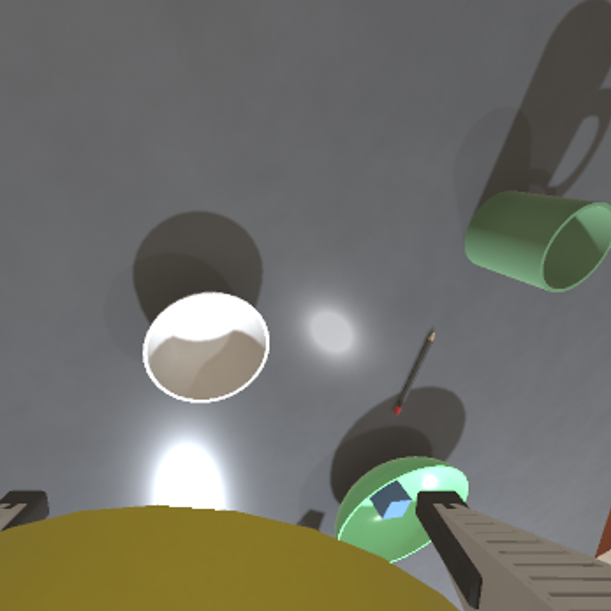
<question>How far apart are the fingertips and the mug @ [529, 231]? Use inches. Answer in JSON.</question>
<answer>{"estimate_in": 13}</answer>
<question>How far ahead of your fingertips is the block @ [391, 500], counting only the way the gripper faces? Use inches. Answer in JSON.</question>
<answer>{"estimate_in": 13}</answer>
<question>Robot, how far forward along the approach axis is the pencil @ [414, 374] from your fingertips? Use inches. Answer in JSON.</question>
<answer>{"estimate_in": 12}</answer>
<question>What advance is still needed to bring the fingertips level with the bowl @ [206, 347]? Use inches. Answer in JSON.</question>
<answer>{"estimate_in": 9}</answer>
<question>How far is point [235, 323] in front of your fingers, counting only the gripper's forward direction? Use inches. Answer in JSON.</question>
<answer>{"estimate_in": 9}</answer>
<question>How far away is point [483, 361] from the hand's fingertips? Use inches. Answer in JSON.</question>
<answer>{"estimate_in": 17}</answer>
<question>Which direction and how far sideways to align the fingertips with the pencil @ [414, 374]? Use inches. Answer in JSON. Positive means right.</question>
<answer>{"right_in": 7}</answer>
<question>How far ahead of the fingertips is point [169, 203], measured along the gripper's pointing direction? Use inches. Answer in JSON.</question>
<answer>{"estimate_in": 7}</answer>
